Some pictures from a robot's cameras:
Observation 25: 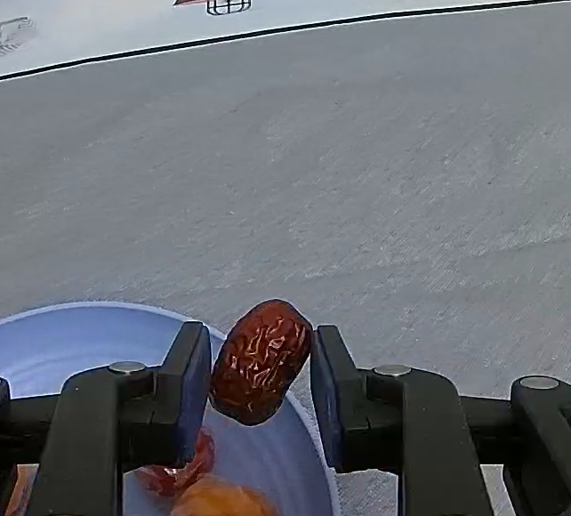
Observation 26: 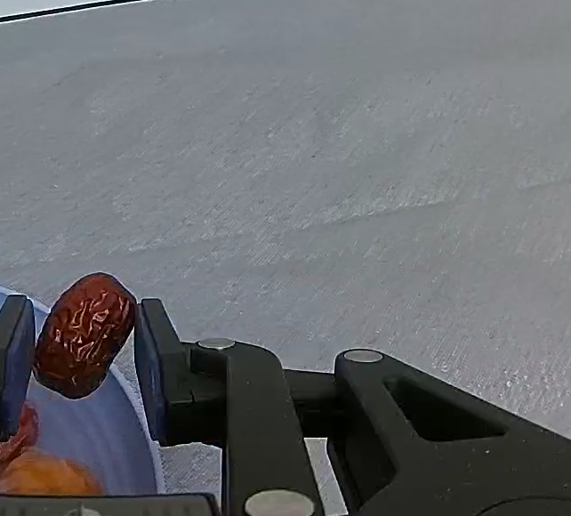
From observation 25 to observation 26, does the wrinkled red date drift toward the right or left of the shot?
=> left
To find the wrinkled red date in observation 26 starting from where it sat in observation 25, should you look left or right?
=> left
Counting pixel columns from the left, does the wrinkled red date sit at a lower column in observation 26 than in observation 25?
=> yes
